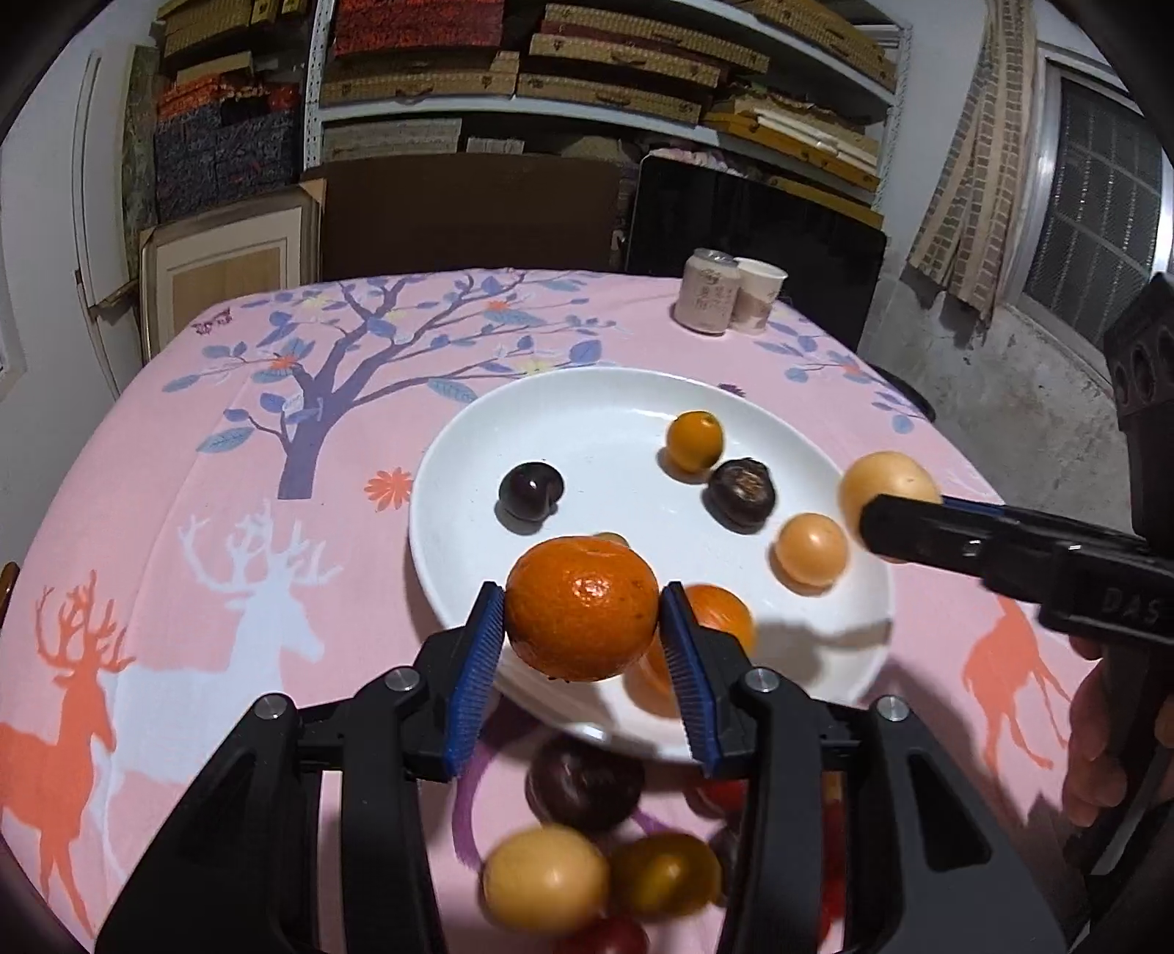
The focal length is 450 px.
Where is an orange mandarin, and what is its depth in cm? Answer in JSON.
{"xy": [583, 605], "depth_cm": 10.8}
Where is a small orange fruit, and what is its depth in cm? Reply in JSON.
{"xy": [694, 441], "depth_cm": 26.1}
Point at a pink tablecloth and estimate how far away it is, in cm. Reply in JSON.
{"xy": [220, 515], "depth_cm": 20.1}
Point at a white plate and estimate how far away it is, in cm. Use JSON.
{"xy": [587, 411], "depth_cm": 29.8}
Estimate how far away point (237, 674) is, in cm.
14.4
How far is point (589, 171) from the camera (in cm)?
104.1
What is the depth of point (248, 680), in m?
0.144
